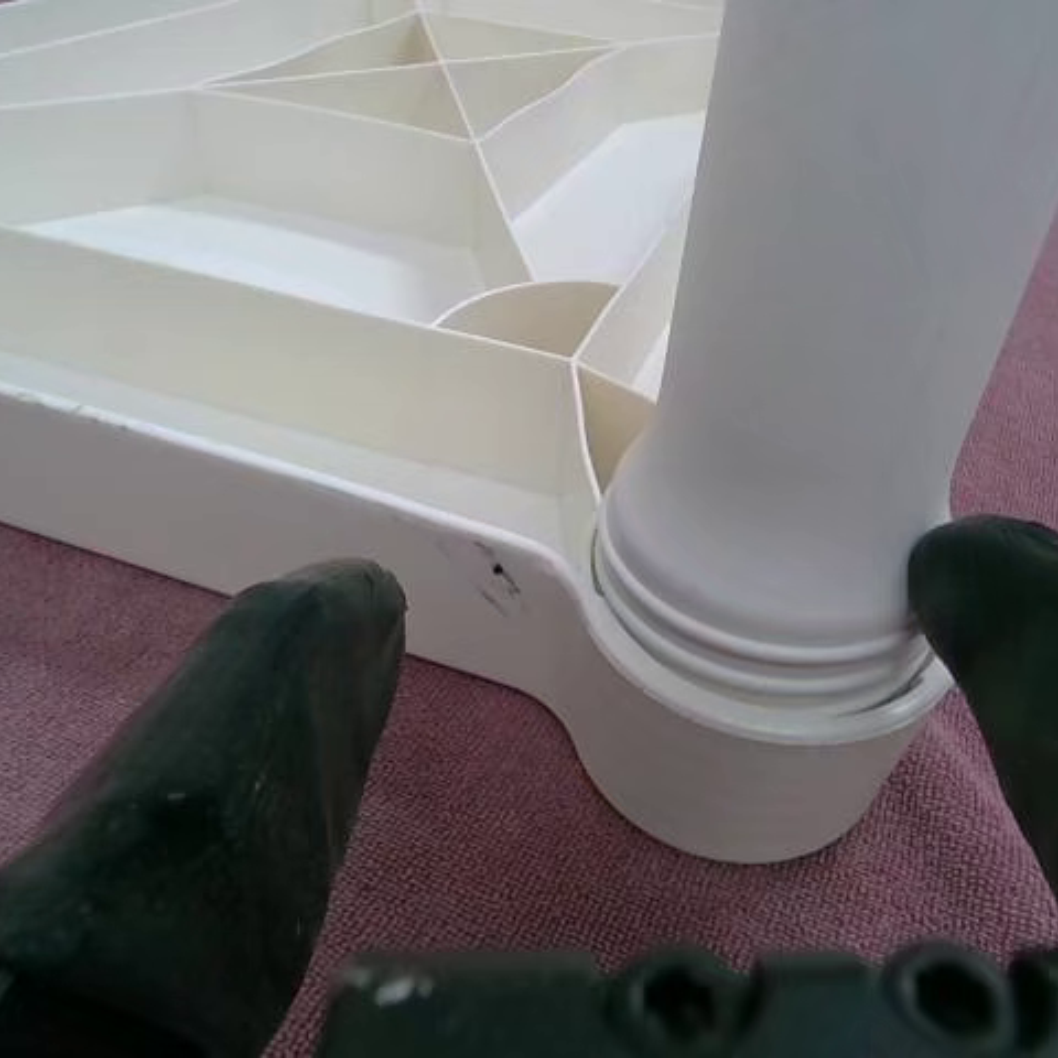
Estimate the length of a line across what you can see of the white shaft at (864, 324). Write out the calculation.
Real span: about 3.4 cm
Endpoints: (684, 266), (990, 365)
Apparent span = sqrt((990 - 684)^2 + (365 - 266)^2) = 322 px
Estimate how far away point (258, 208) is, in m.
0.283
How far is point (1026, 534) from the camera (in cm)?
8.7
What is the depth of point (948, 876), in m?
0.134
